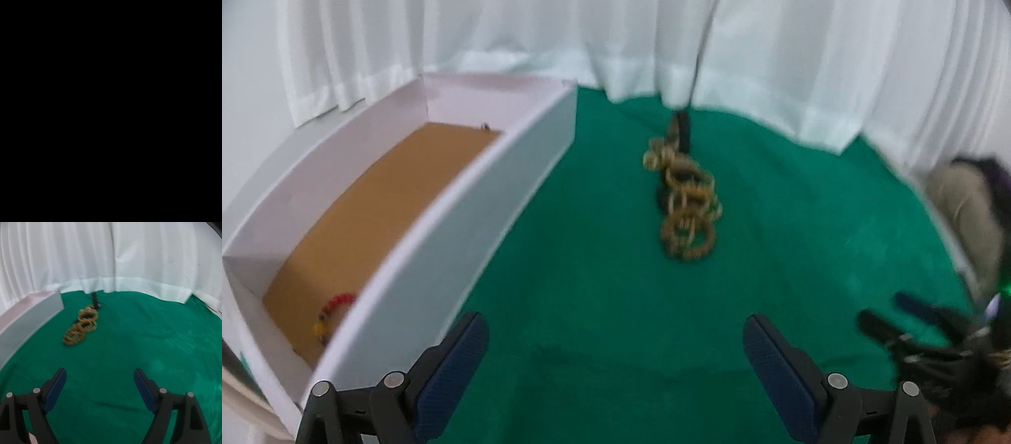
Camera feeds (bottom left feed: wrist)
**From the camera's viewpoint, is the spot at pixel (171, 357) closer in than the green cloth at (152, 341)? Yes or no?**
Yes.

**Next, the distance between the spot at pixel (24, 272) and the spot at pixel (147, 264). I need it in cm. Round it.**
I'd say 90 cm.

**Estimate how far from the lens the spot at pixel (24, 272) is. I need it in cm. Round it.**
The spot at pixel (24, 272) sits about 52 cm away.

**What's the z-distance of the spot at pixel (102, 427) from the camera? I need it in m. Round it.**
About 0.12 m.

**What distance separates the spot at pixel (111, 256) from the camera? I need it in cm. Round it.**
43 cm from the camera.

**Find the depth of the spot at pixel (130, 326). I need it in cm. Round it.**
It's roughly 31 cm from the lens.

